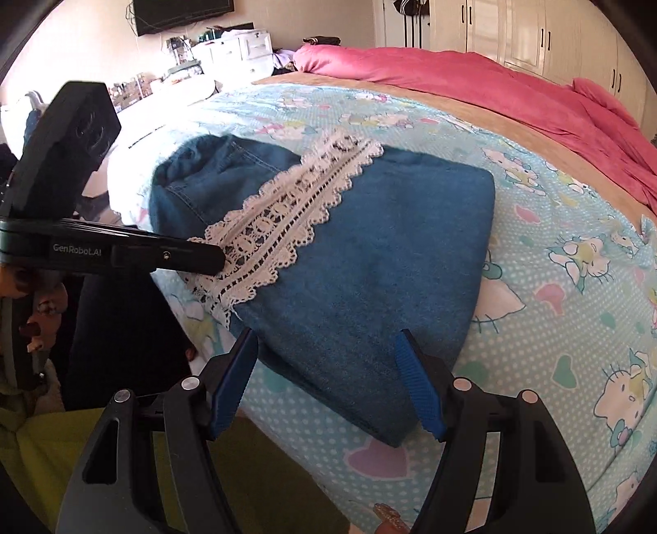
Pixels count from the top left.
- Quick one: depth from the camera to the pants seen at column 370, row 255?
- 0.152 meters
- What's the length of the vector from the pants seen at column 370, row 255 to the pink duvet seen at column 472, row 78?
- 0.755 meters
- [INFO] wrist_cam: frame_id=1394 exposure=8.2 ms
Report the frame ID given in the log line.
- 1394
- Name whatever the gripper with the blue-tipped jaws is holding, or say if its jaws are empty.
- Nothing, its jaws are empty
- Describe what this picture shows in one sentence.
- A folded blue denim garment with a white lace strip lies on a bed with a light blue cartoon-print cover, with gripper jaws in front of it and white cabinets in the background.
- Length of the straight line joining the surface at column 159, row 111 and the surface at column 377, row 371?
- 1.702 meters
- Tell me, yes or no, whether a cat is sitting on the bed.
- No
